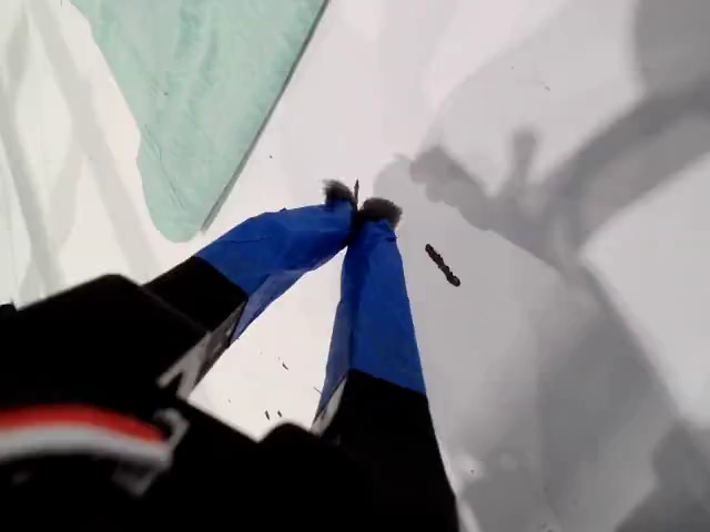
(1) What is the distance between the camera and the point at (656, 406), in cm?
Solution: approx. 16.3 centimeters
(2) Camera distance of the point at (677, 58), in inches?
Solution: approx. 5.8 inches
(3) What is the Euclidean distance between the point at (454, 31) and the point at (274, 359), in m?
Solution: approx. 0.181 meters
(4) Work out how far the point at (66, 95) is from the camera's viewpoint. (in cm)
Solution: approx. 43.1 centimeters
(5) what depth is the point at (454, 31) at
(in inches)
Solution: approx. 7.6 inches
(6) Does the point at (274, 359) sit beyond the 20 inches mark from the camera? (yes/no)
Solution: no
